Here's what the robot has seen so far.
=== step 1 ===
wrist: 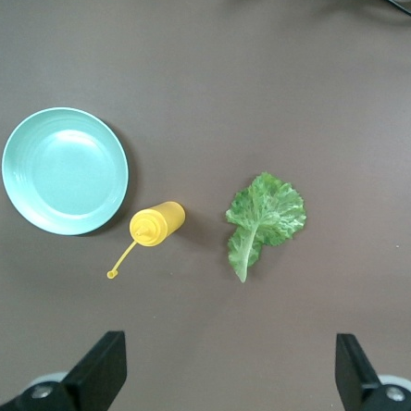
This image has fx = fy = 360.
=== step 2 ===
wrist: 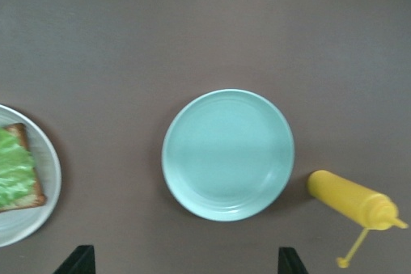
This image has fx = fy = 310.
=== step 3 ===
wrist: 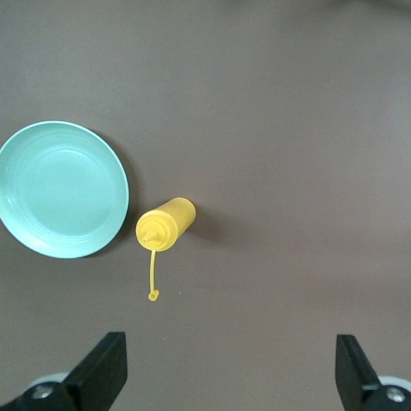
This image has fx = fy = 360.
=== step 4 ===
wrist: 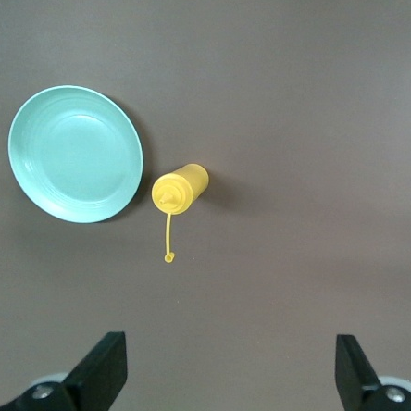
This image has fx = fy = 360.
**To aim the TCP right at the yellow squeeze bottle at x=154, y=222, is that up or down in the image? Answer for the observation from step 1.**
It has to go up to point at the yellow squeeze bottle at x=154, y=222.

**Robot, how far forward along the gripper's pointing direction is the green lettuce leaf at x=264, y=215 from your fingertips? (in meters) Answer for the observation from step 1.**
Roughly 0.410 m ahead of the tips.

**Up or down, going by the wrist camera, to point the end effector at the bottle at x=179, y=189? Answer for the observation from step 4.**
Looks like up.

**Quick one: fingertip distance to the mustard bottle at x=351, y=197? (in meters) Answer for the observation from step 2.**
The mustard bottle at x=351, y=197 is 0.325 m away.

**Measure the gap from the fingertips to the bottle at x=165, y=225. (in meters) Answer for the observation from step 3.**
The bottle at x=165, y=225 is 0.250 m away.

